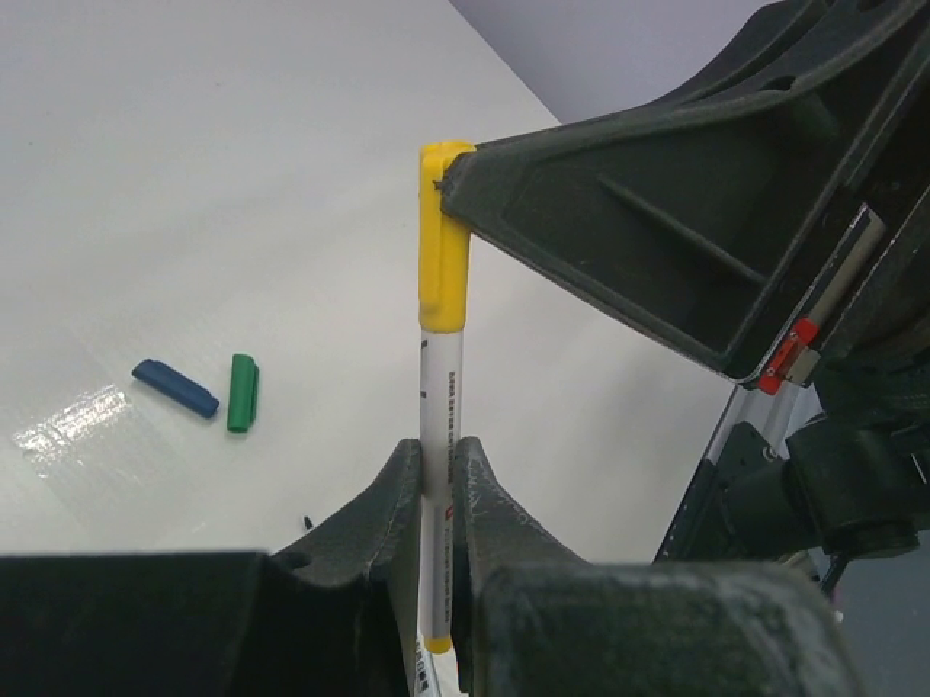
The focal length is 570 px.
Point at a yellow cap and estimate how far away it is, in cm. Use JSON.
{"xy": [443, 235], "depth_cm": 11.9}
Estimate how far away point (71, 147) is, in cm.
31.9
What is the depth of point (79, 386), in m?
0.264
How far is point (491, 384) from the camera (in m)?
0.394
